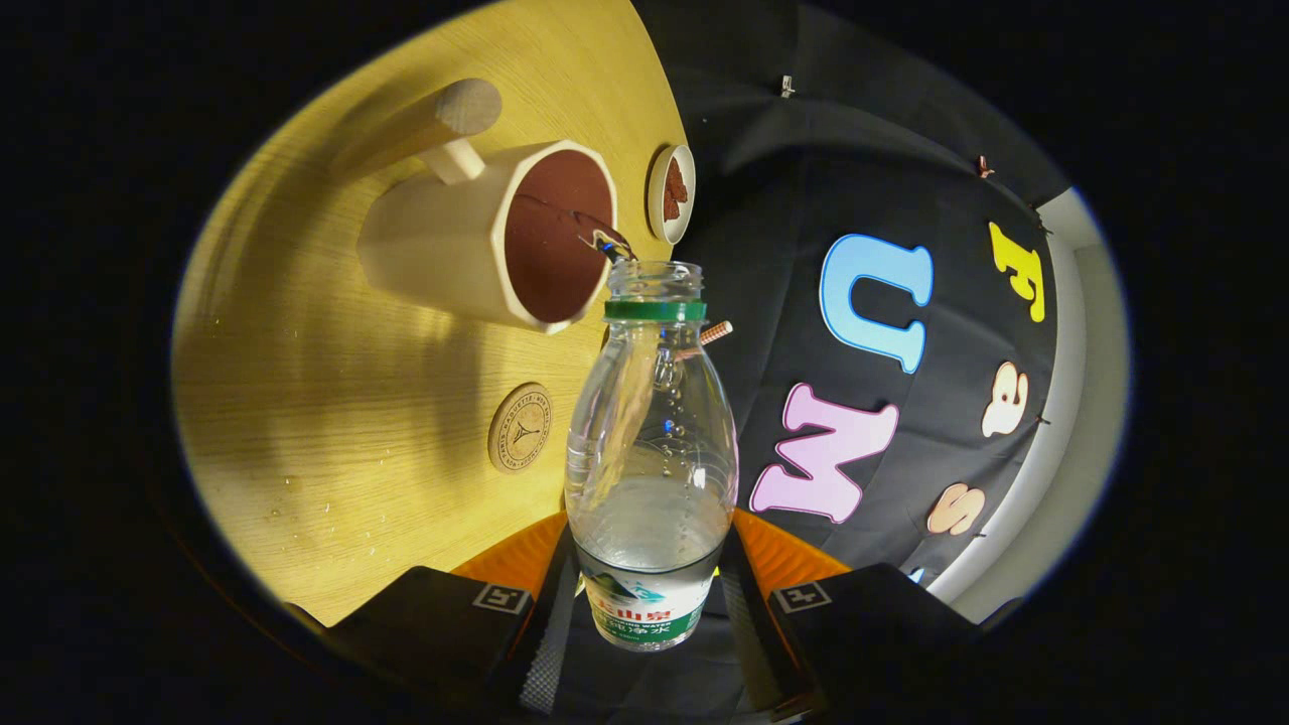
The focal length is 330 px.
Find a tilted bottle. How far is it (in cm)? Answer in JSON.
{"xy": [649, 442], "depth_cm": 9.2}
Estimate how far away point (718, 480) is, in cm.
9.8
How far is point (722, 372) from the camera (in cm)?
66.2
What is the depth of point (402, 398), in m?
0.155
